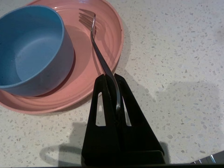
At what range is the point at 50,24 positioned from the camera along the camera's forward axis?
210mm

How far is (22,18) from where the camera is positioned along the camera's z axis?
0.20 m

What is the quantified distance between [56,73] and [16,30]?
0.11 m

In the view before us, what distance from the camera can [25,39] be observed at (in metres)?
0.22

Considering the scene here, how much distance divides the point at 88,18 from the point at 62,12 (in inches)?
1.99

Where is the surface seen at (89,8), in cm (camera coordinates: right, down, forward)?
(-3.6, -12.1, 24.0)

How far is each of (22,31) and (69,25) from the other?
7.1 centimetres

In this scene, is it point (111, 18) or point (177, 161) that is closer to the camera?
point (177, 161)

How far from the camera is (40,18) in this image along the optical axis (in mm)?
203

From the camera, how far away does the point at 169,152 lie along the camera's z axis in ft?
0.52

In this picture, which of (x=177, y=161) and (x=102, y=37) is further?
(x=102, y=37)

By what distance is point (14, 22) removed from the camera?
20.1cm

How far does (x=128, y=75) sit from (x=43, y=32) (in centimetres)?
14.4

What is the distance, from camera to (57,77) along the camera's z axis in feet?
0.57

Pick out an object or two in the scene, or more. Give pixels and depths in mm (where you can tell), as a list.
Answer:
- slim metal fork [97,50]
- blue bowl [21,48]
- pink plate [90,72]: 204 mm

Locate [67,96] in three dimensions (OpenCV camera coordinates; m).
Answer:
(-0.059, 0.016, 0.194)

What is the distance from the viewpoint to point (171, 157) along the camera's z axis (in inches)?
6.18
